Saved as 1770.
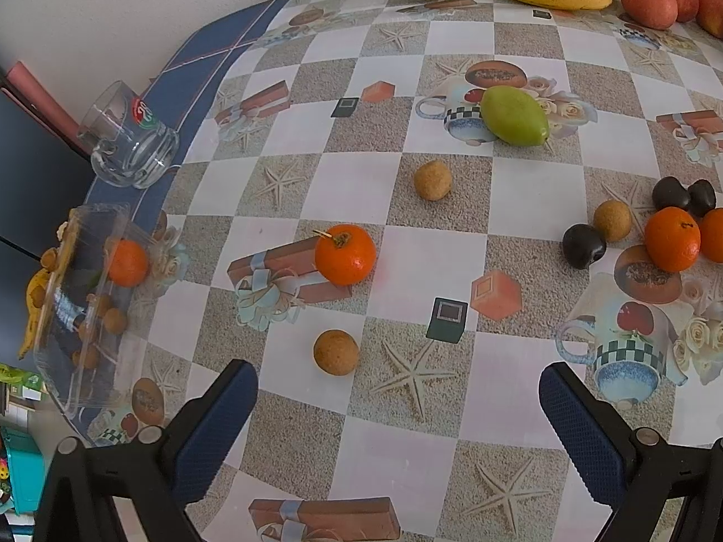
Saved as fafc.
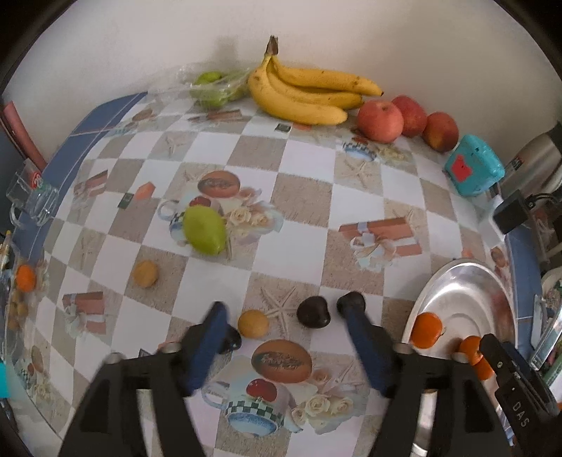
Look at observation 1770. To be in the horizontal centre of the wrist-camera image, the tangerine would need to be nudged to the right.
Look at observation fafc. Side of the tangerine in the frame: right.
